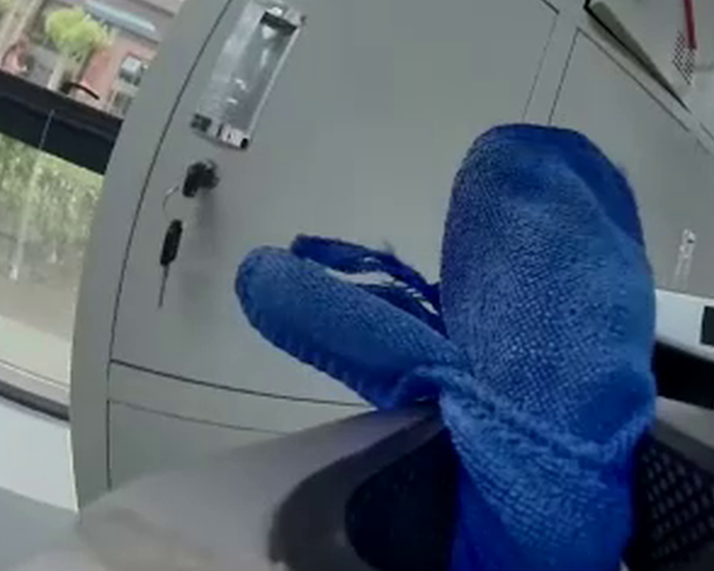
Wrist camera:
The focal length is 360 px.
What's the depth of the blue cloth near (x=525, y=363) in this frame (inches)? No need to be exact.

The blue cloth near (x=525, y=363) sits about 3 inches away.

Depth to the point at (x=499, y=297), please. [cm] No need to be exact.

Close to 9 centimeters.

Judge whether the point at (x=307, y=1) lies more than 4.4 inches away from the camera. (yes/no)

Yes

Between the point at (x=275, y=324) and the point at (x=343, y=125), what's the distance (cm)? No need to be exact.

It comes to 20 centimeters.

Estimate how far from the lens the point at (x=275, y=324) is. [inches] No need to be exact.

Depth: 5 inches.

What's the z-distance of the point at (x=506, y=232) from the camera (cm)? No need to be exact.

I'd estimate 9 centimeters.

